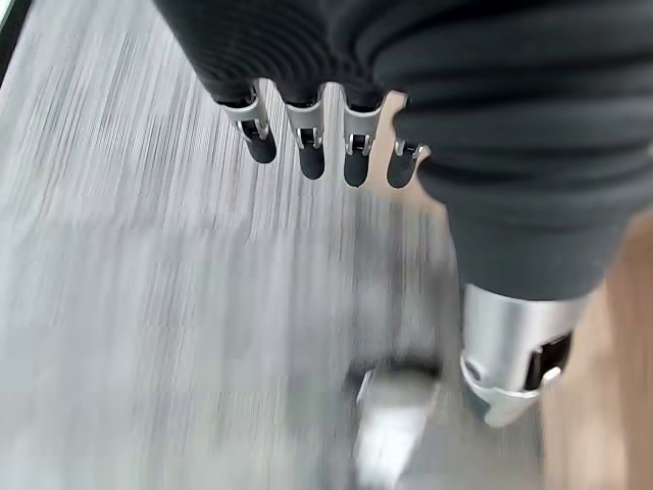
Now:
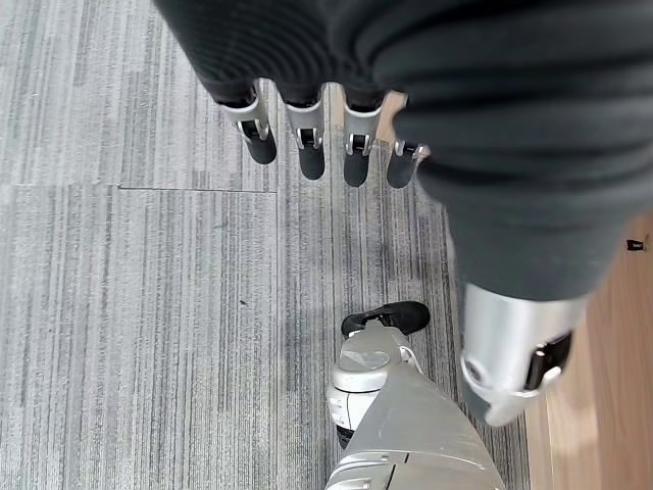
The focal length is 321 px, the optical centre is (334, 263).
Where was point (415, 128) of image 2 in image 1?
on the gripper
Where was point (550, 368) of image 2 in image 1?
on the gripper
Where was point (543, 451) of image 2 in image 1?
out of view
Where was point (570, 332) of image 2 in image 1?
on the gripper
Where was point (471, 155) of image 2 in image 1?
on the gripper
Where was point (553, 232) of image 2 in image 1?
on the gripper
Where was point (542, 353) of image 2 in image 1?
on the gripper
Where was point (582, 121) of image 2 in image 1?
on the gripper
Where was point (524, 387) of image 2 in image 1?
on the gripper
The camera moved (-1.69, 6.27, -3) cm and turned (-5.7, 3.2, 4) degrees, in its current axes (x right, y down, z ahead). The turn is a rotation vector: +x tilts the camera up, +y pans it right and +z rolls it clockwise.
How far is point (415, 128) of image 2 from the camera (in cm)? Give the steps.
Same point in image 1: it moves with the camera, so can't triangulate
Estimated depth ≈ 6.6 cm
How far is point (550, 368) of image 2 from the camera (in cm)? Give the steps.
Same point in image 1: it moves with the camera, so can't triangulate
Estimated depth ≈ 8.0 cm
